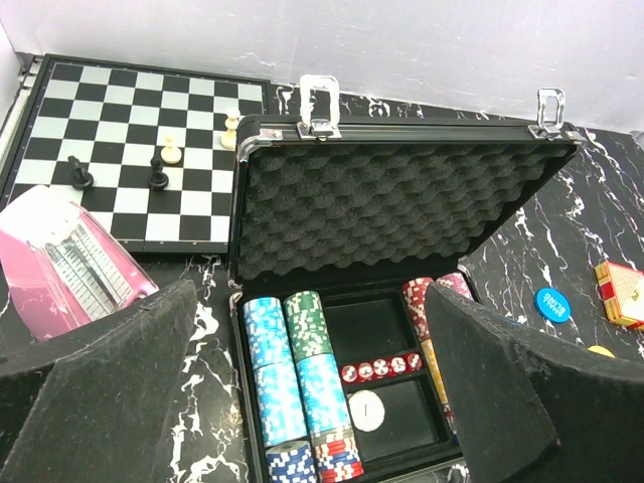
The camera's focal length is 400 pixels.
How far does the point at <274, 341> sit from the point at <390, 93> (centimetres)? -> The Euclidean distance from the point at <390, 93> to the point at <274, 341> measures 50.8 centimetres.
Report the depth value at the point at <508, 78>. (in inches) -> The camera sees the point at <508, 78> at a depth of 27.4 inches.
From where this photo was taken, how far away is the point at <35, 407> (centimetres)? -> The camera sees the point at <35, 407> at a depth of 6.4 centimetres.
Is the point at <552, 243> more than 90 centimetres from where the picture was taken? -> No.
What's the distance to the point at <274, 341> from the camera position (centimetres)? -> From the viewpoint of this photo, the point at <274, 341> is 38.4 centimetres away.
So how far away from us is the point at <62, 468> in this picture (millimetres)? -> The distance between the lens and the point at <62, 468> is 75 millimetres.
